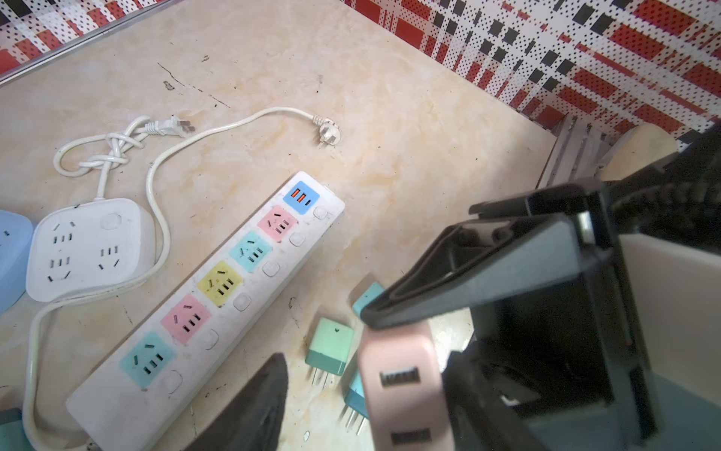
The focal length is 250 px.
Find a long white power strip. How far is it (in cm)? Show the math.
Pixel: (218, 288)
Opposite edges: (181, 285), (238, 341)
Apparent span = sqrt((238 - 181)^2 + (341 - 285)^2) = 80 px
True span ≈ 8.2 cm
Depth = focal length * true span / apparent span = 250 * 8.2 / 80 = 25.6 cm
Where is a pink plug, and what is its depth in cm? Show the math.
Pixel: (402, 382)
Opposite edges: (365, 396), (441, 382)
Apparent span = sqrt((441 - 365)^2 + (396 - 382)^2) = 77 px
True span ≈ 2.4 cm
Depth = focal length * true span / apparent span = 250 * 2.4 / 77 = 7.8 cm
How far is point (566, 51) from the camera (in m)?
0.438
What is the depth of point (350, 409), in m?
0.268
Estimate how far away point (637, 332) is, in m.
0.098
